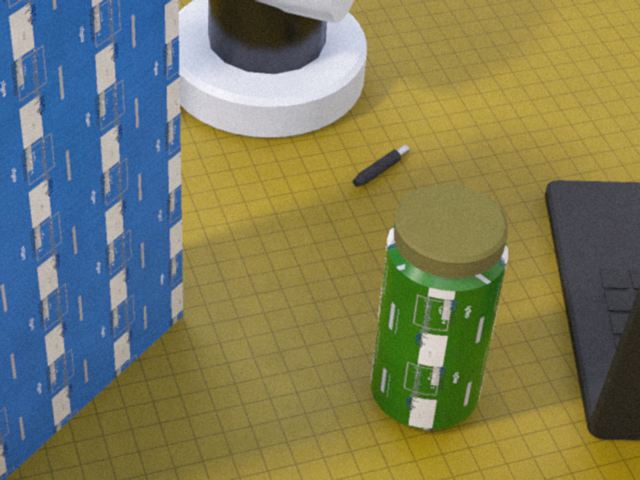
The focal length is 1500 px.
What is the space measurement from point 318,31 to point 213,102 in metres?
0.086

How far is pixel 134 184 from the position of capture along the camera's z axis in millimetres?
788

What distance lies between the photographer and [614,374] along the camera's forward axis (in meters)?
0.802

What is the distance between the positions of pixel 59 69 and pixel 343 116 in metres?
0.387

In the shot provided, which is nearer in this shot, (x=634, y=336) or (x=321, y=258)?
(x=634, y=336)

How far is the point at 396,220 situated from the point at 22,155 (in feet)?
0.649

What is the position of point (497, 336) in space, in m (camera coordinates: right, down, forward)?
(0.107, 0.058, 0.909)

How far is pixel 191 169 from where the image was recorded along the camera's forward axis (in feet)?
3.285

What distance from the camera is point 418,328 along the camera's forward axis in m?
0.792

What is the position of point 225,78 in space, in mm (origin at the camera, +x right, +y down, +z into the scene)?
(-64, -109, 1016)

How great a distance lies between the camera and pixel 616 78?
3.597ft

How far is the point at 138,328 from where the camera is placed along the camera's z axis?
2.838ft

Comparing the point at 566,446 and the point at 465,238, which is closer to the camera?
the point at 465,238

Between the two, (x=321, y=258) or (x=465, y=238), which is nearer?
(x=465, y=238)

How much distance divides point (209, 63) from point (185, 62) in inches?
0.65

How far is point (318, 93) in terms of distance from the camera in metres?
1.013

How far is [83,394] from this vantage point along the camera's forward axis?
845mm
